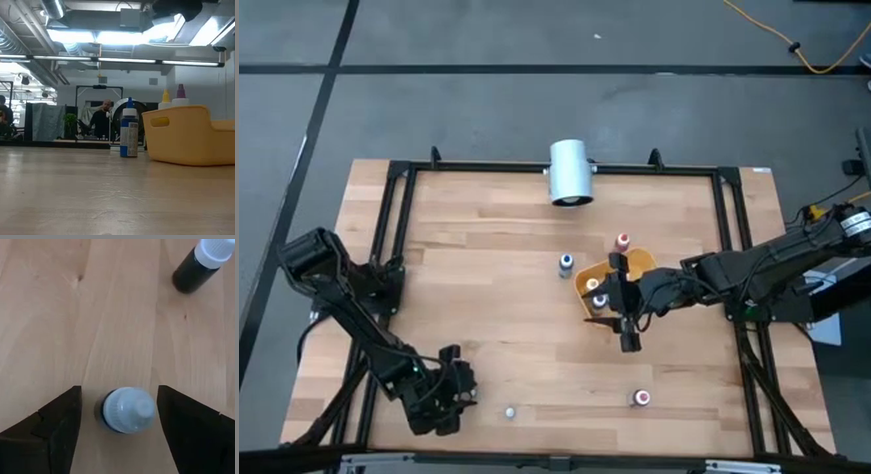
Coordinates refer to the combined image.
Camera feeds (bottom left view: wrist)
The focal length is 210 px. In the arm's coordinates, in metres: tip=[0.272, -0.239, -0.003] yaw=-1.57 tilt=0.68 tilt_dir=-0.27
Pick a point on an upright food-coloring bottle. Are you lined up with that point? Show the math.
Upright food-coloring bottle: pixel (126, 410)
Spot straight below the gripper: (113, 395)
Offset right in the picture ≈ -0.006 m, after correcting for the viewing angle (in raw pixels, the point is right of the landing spot)
Offset up in the picture ≈ -0.009 m
Picture right, in the arm's axes = (cos(yaw), sin(yaw)) = (cos(-1.57), sin(-1.57)) = (0.001, -1.000)
Picture up, in the arm's axes = (-sin(yaw), cos(yaw)) = (1.000, 0.001)
Move = offset right × picture right + offset up × picture up = -0.006 × (0.001, -1.000) + (-0.009) × (1.000, 0.001) = (-0.009, 0.006) m
Goal = tip + move = (0.272, -0.239) + (-0.009, 0.006) = (0.263, -0.233) m
Length of the move = √((-0.009)² + 0.006²) = 0.011 m
Lined up (within 0.02 m)? 0.011 < 0.02, so yes
